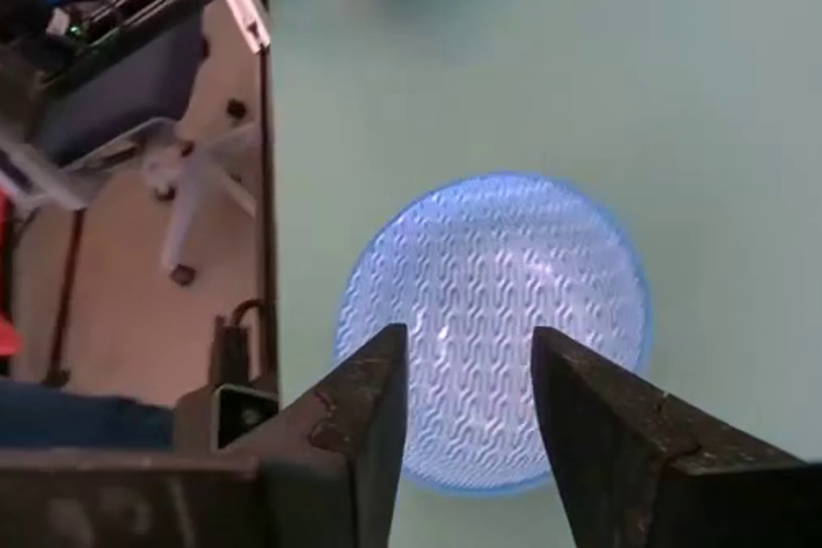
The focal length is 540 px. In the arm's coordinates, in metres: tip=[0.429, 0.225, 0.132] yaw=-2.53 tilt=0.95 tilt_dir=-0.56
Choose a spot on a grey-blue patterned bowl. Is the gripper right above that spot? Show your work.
Grey-blue patterned bowl: pixel (501, 260)
Spot straight below the gripper: (607, 443)
Error right in the picture ≈ -0.023 m
Error up in the picture ≈ 0.068 m
Picture right, in the arm's axes = (cos(yaw), sin(yaw)) = (cos(-2.53), sin(-2.53)) = (-0.819, -0.574)
Picture up, in the arm's axes = (-sin(yaw), cos(yaw)) = (0.574, -0.819)
Move = error right × picture right + error up × picture up = -0.023 × (-0.819, -0.574) + 0.068 × (0.574, -0.819) = (0.058, -0.042) m
Goal = tip + move = (0.429, 0.225) + (0.058, -0.042) = (0.487, 0.183) m
Distance to move = √(0.058² + (-0.042)²) = 0.072 m
Lined up (within 0.02 m)? 0.072 ≥ 0.02, so no
